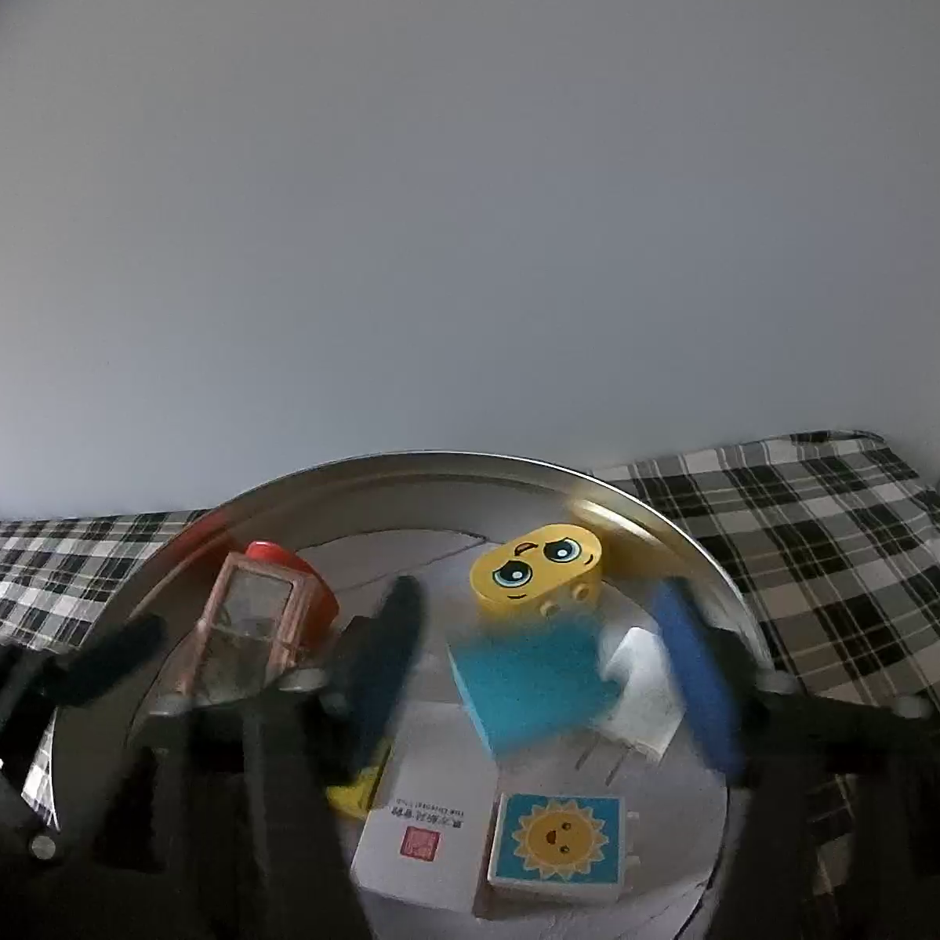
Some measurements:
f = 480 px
the tray at [455, 462] z-depth	23.4 cm
the white box at [431, 823] camera distance	10.9 cm
the yellow face block at [541, 564] range from camera	20.1 cm
camera range to the white charger at [643, 705]	14.8 cm
nearer to lens (the framed box at [251, 635] / the sun-print block at [557, 847])	the sun-print block
the yellow face block at [541, 564] size along longest axis	5.7 cm
